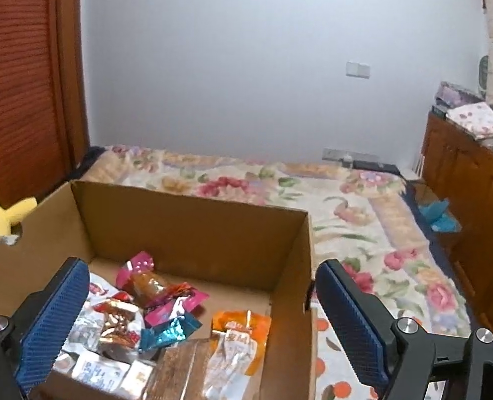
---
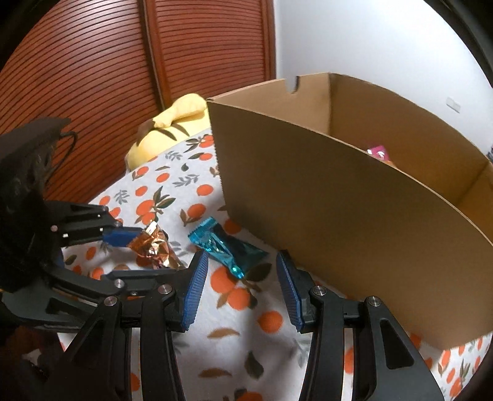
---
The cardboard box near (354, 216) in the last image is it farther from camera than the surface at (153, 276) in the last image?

Nope

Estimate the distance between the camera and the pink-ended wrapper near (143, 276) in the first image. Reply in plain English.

The depth at the pink-ended wrapper near (143, 276) in the first image is 34.2 cm.

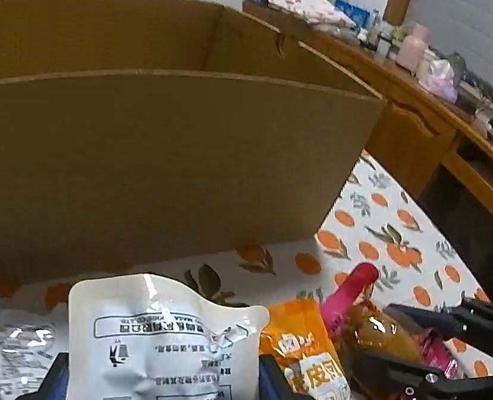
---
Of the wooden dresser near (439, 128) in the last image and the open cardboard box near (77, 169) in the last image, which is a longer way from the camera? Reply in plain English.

Between the wooden dresser near (439, 128) in the last image and the open cardboard box near (77, 169) in the last image, the one lying at greater depth is the wooden dresser.

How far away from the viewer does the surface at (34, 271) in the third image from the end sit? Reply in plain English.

The depth at the surface at (34, 271) in the third image from the end is 28.1 cm.

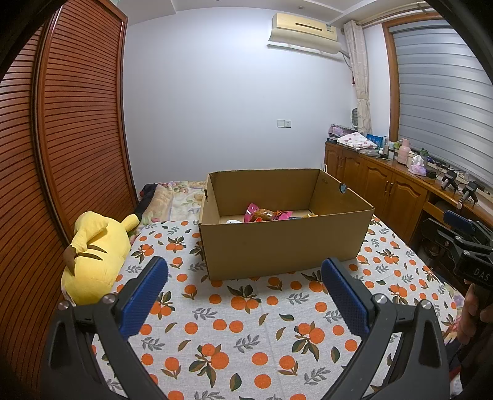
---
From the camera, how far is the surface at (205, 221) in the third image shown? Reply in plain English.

Seen from the camera, the surface at (205, 221) in the third image shown lies at a depth of 21.1 cm.

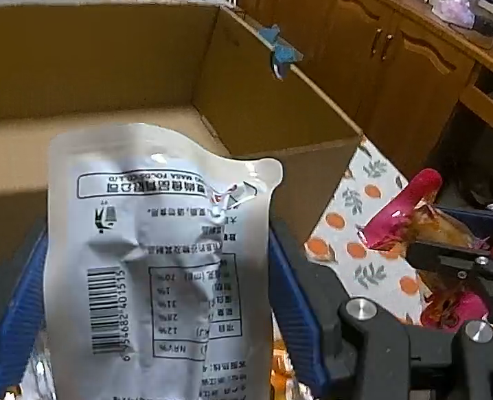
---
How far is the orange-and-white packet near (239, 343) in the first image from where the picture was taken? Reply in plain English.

The orange-and-white packet near (239, 343) in the first image lies at roughly 29.5 cm from the camera.

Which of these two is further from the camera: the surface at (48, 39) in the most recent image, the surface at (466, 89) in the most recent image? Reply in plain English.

For the surface at (48, 39) in the most recent image versus the surface at (466, 89) in the most recent image, the deeper object is the surface at (466, 89) in the most recent image.

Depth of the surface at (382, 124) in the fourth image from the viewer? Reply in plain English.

The picture puts the surface at (382, 124) in the fourth image at a depth of 156.8 cm.

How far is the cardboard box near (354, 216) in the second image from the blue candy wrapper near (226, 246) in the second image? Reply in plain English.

The cardboard box near (354, 216) in the second image and the blue candy wrapper near (226, 246) in the second image sit about 10.7 cm from each other.

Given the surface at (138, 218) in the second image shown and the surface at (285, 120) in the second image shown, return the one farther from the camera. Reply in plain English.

Comparing how far the surface at (138, 218) in the second image shown and the surface at (285, 120) in the second image shown are from the camera, the farther is the surface at (138, 218) in the second image shown.

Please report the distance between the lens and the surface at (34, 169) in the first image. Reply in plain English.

The surface at (34, 169) in the first image has a depth from the camera of 97.0 cm.

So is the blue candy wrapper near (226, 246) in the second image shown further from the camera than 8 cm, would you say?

Yep

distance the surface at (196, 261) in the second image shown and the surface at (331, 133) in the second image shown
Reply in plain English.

Taking depth into account, the surface at (196, 261) in the second image shown and the surface at (331, 133) in the second image shown are 28.9 cm apart.

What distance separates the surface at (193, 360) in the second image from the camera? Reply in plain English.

The camera is separated from the surface at (193, 360) in the second image by 10.5 cm.

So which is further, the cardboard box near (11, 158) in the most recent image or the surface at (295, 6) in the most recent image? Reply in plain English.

Of the cardboard box near (11, 158) in the most recent image and the surface at (295, 6) in the most recent image, the more distant from the viewpoint is the surface at (295, 6) in the most recent image.

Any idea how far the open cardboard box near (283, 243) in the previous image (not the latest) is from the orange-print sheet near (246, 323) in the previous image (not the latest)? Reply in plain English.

The vector from the open cardboard box near (283, 243) in the previous image (not the latest) to the orange-print sheet near (246, 323) in the previous image (not the latest) has a length of 13.6 cm.

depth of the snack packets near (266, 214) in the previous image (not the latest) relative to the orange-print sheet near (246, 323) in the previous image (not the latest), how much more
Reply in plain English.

Subtracting the depth of the orange-print sheet near (246, 323) in the previous image (not the latest) from that of the snack packets near (266, 214) in the previous image (not the latest) gives 21.9 cm.

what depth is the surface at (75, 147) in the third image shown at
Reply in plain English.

Looking through the camera, the surface at (75, 147) in the third image shown is about 13.7 cm away.

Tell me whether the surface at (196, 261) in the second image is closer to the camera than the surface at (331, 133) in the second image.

Yep

